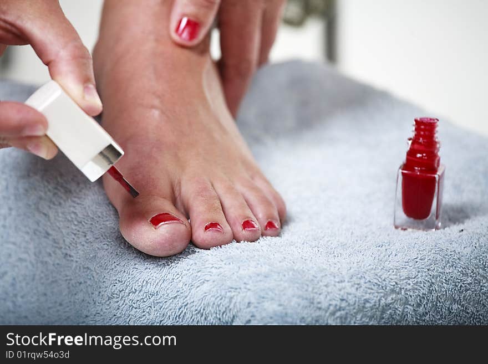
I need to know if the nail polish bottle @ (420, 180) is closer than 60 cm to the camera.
yes
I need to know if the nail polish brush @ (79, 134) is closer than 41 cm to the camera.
yes
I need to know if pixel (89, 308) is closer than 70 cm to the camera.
yes
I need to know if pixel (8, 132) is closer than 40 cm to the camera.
yes
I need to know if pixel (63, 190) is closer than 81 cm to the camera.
yes
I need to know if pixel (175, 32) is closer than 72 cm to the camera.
yes
